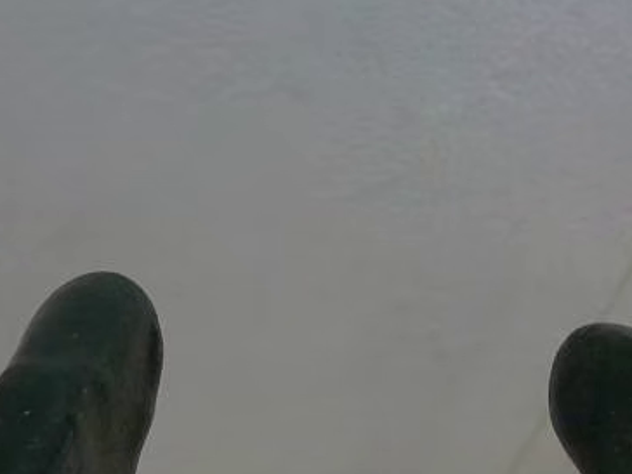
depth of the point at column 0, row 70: 33.8 centimeters.
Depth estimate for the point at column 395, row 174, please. 43.5 centimeters.
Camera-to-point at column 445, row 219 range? 47.1 centimeters.
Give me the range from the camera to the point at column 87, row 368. 7.4 centimeters.
